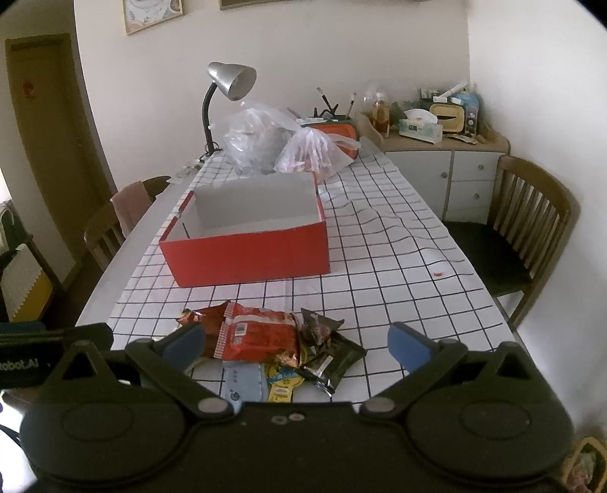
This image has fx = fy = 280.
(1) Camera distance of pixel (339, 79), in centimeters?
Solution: 103.1 cm
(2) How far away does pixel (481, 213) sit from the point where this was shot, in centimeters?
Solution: 106.5 cm
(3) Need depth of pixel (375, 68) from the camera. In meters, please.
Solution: 0.995 m
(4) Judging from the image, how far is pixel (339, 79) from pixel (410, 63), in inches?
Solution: 13.8 in
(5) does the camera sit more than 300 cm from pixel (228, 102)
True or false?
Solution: False
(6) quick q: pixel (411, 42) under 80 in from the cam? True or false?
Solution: True
